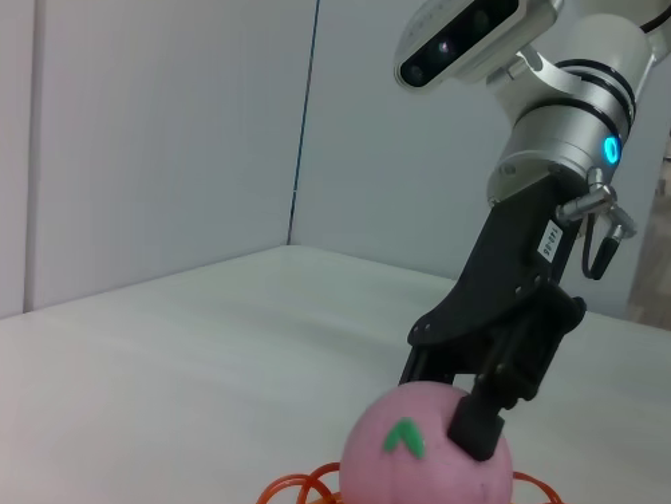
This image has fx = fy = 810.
The point at (315,90) from the point at (43,60), distance, in m? Roughly is fine. Return JSON.
Answer:
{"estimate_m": 0.35}
Determine the distance from the point at (87,48) to the point at (152,168). In m, please. Roughly is fine. Return JSON.
Answer:
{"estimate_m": 0.12}
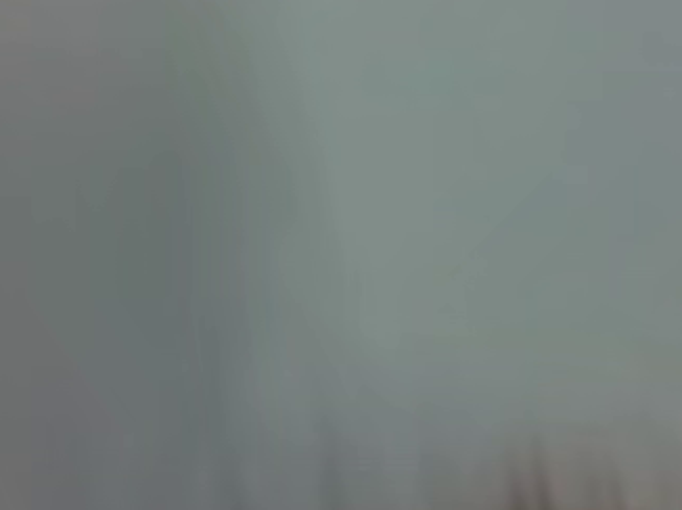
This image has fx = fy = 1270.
The point at (189,145) from the point at (116,24), distance, in m? Roughly is fine. Return JSON.
Answer:
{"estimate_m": 0.02}
Determine the distance from the point at (657,7) to the point at (139,431). In m, please. Roughly is fine. Return JSON.
Answer:
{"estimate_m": 0.22}
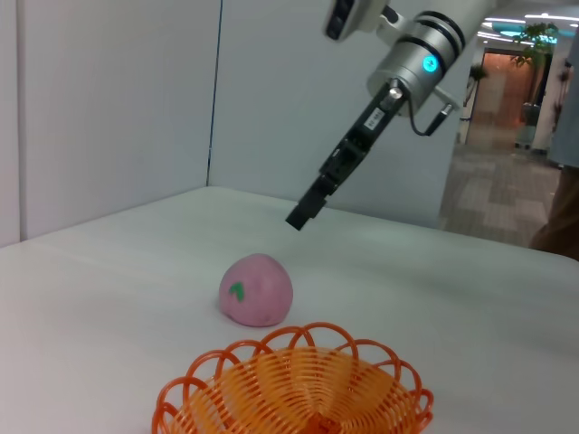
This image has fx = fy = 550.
The wall at pixel (118,108) from the basket at pixel (289,390), distance, in m? Roughly is fine. Return JSON.
Answer:
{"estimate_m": 0.44}
Determine the distance from the point at (52,43) to the point at (60,151). In m, please. Roughly is fine. Return JSON.
Answer:
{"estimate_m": 0.11}
